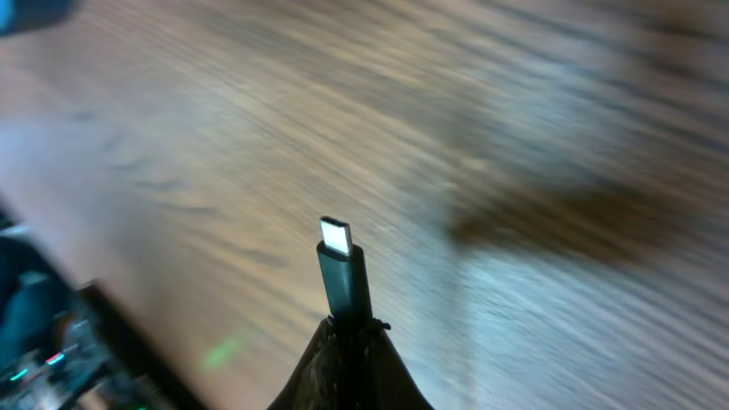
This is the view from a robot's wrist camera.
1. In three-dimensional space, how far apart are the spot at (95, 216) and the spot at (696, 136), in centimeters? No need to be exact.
37 cm.
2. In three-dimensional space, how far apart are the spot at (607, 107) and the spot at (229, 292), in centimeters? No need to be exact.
19 cm.
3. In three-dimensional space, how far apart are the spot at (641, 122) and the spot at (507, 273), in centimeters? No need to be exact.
5 cm.
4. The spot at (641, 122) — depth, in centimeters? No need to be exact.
8 cm.
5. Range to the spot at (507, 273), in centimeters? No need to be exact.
11 cm.
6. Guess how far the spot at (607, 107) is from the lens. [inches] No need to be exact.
3 in.
